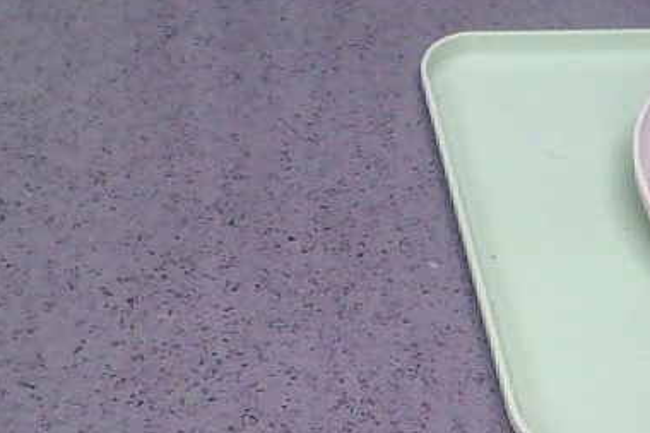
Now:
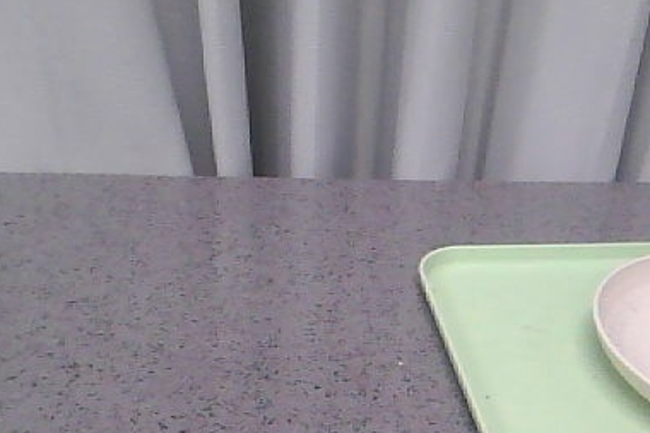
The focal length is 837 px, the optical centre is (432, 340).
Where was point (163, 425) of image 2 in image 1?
[106, 291]
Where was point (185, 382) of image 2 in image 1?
[133, 229]
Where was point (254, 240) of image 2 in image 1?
[218, 13]
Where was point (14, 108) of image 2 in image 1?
out of view
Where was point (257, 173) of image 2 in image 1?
out of view
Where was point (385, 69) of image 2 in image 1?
out of view
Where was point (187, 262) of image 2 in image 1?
[134, 47]
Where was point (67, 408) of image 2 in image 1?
out of view
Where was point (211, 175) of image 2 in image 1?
out of view
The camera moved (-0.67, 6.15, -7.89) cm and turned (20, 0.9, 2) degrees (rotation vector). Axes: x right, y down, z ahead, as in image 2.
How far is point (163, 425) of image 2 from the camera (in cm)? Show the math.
Same point in image 1: (106, 291)
Lens distortion: small
With the camera's turn undone = (106, 291) rotated by (-20, -0.9, -2) degrees = (79, 604)
Disparity in y = 604 − 425 = 179 px
Pixels from centre = 604 − 340 = 264 px
Depth = (focal length × move down − pixels from centre × move ahead) / disparity = (837 × 6.15 − 264 × (-7.89)) / 179 = (5147.55 − (-2082.96)) / 179 = 7230.51 / 179 = 40.4 cm
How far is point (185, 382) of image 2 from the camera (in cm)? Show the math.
Same point in image 1: (133, 229)
Lens distortion: small
With the camera's turn undone = (133, 229) rotated by (-20, -0.9, -2) degrees = (114, 536)
Disparity in y = 536 − 382 = 154 px
Pixels from centre = 536 − 340 = 196 px
Depth = (focal length × move down − pixels from centre × move ahead) / disparity = (837 × 6.15 − 196 × (-7.89)) / 154 = (5147.55 − (-1546.44)) / 154 = 6693.99 / 154 = 43.5 cm
